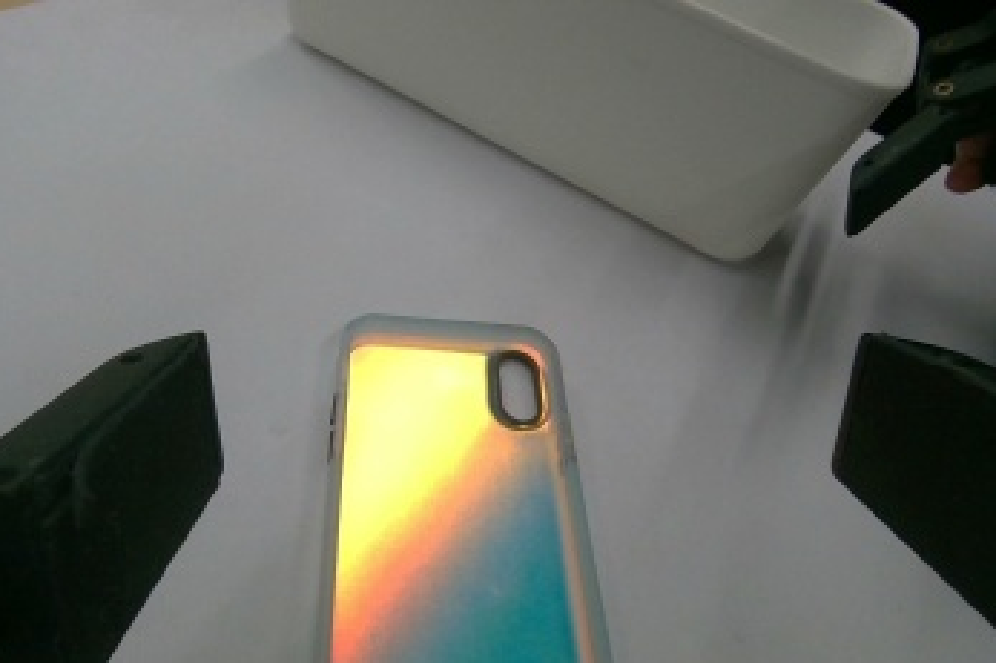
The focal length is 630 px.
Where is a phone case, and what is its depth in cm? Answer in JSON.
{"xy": [454, 503], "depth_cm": 18.5}
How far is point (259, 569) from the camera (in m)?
0.162
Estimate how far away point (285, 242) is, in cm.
23.6
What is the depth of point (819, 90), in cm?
21.3
